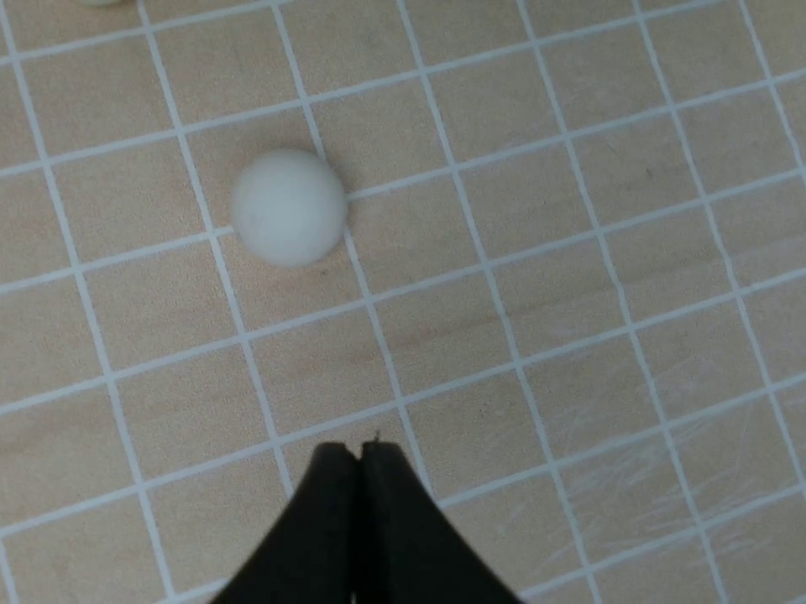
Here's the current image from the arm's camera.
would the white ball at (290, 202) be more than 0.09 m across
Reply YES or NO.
NO
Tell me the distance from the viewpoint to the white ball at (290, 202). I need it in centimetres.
24.5 cm.
